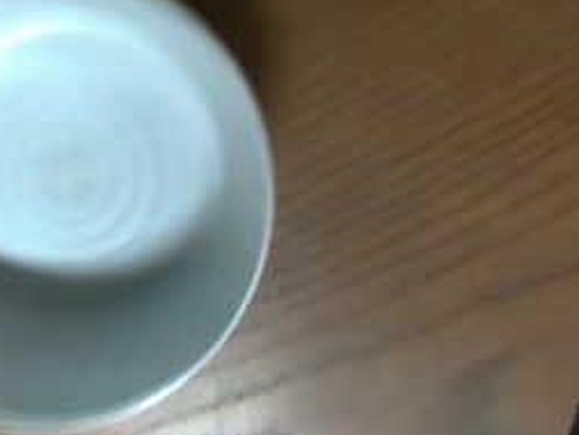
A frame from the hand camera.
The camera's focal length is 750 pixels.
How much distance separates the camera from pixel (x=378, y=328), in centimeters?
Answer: Maybe 23.5 centimeters.
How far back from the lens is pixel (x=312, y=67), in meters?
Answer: 0.218 meters from the camera.
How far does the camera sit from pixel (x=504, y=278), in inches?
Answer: Around 9.2 inches.
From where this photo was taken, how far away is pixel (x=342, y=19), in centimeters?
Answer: Roughly 21.6 centimeters from the viewpoint.
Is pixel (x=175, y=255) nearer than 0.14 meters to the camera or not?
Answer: Nope
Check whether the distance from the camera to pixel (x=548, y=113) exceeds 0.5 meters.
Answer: Nope
